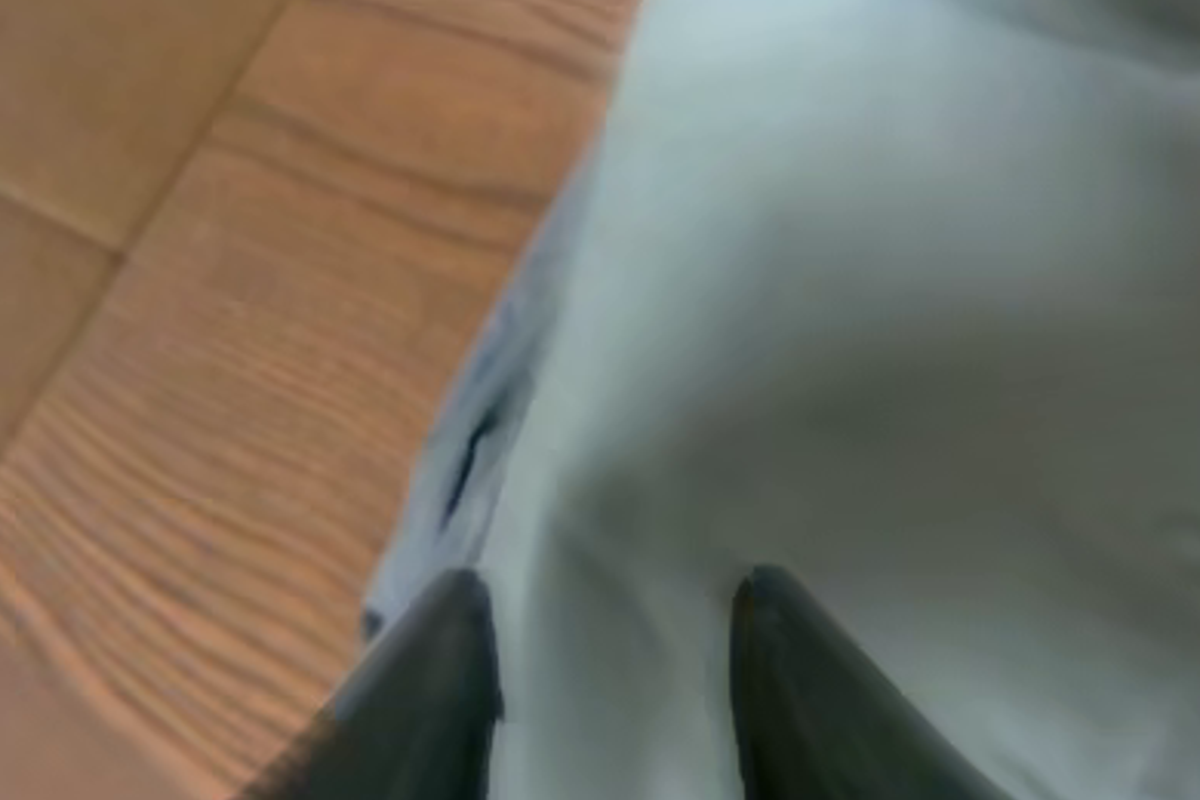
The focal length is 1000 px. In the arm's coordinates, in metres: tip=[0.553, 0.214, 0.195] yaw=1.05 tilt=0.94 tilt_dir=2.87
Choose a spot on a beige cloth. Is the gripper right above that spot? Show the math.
Beige cloth: pixel (1075, 340)
Where the gripper would land: (828, 695)
Error right in the picture ≈ 0.070 m
Error up in the picture ≈ 0.084 m
Picture right, in the arm's axes = (cos(yaw), sin(yaw)) = (cos(1.05), sin(1.05)) = (0.498, 0.867)
Picture up, in the arm's axes = (-sin(yaw), cos(yaw)) = (-0.867, 0.498)
Move = error right * picture right + error up * picture up = 0.070 * (0.498, 0.867) + 0.084 * (-0.867, 0.498) = (-0.038, 0.103) m
New position = tip + move = (0.553, 0.214) + (-0.038, 0.103) = (0.515, 0.317) m
Distance to move = sqrt((-0.038)^2 + 0.103^2) = 0.110 m
Lined up (within 0.02 m)? 0.110 >= 0.02, so no
